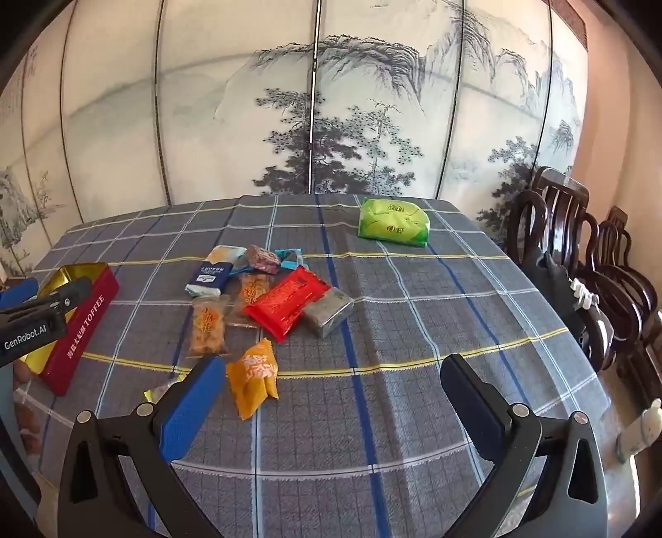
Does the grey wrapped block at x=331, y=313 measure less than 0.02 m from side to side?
No
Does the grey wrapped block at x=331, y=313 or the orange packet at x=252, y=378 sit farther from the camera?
grey wrapped block
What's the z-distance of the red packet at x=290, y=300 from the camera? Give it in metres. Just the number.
0.327
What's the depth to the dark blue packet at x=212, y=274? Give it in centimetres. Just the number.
36.2
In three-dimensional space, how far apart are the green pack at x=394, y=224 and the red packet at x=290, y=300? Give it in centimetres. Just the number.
27.4
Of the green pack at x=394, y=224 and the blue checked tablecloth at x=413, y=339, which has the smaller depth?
blue checked tablecloth
